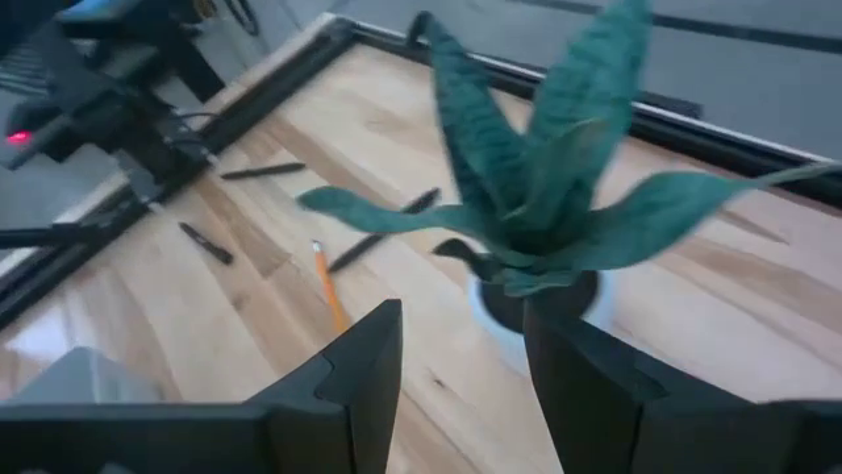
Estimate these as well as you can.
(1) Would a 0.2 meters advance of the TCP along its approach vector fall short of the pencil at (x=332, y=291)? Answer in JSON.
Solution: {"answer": true}
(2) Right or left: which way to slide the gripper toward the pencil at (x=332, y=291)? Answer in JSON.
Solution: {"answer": "left"}
